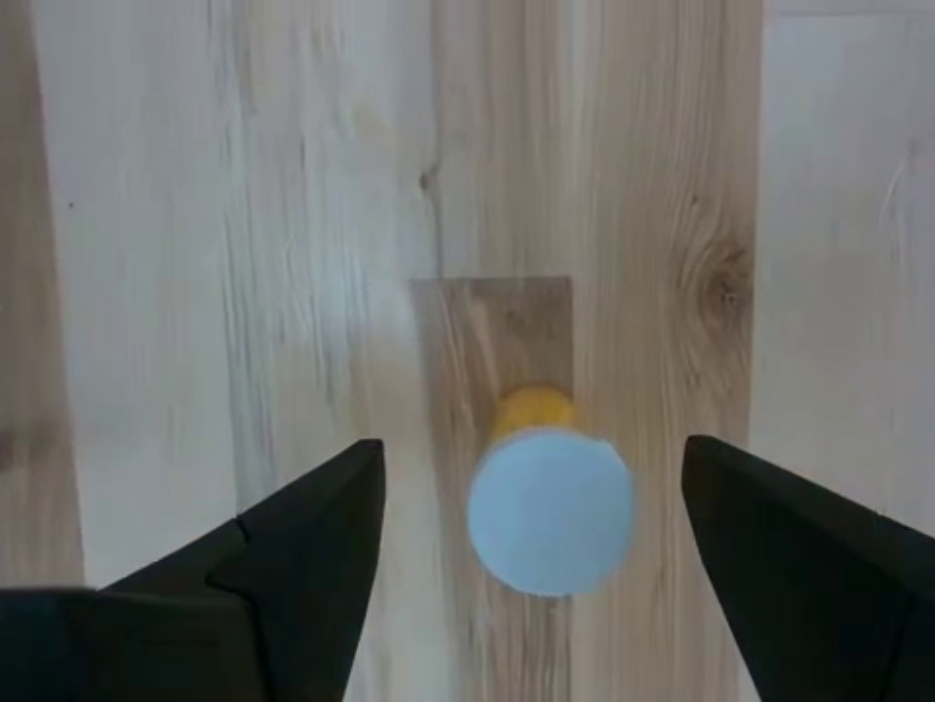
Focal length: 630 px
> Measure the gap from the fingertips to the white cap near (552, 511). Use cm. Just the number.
1.3
